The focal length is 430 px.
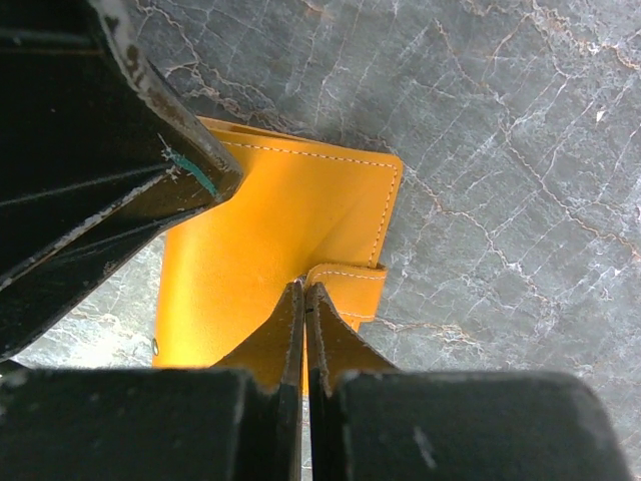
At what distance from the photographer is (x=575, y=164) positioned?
0.18 metres

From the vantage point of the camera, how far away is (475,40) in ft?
0.49

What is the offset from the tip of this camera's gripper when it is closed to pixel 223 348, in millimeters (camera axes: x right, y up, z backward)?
(-31, -23, -10)

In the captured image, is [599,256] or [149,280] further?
[599,256]

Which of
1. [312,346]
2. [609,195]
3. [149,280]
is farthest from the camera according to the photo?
[609,195]

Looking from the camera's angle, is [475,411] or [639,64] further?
[639,64]

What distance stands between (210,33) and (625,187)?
0.579 feet

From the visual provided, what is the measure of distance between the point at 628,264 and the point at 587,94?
0.289 ft

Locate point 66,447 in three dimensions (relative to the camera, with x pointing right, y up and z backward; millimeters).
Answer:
(-18, -15, -30)

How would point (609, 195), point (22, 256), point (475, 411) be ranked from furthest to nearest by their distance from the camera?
point (609, 195)
point (22, 256)
point (475, 411)

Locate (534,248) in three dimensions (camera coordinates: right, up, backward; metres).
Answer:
(0.093, -0.003, -0.190)

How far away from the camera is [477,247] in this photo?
18.4 cm

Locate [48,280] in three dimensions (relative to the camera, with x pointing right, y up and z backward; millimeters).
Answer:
(-56, -8, -87)

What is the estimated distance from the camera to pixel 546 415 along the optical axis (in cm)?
3.2

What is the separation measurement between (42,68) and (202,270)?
0.10 metres

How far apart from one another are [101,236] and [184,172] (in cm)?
2.3

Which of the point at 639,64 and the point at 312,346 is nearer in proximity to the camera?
the point at 312,346

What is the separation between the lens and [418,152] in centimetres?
16.1

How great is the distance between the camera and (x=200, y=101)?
0.460 feet

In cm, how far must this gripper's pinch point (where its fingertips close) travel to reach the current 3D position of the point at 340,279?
1.4

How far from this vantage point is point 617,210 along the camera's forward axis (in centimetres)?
19.0

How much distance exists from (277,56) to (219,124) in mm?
29

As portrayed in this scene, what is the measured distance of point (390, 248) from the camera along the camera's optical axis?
17.6 cm

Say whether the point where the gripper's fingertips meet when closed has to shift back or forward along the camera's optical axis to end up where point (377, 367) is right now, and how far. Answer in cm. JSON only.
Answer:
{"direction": "back", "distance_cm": 7.0}

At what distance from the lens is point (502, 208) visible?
7.03 inches

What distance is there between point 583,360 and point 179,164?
0.23m

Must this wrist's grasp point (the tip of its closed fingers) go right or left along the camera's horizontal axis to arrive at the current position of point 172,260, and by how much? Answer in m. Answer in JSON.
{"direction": "left", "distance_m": 0.046}
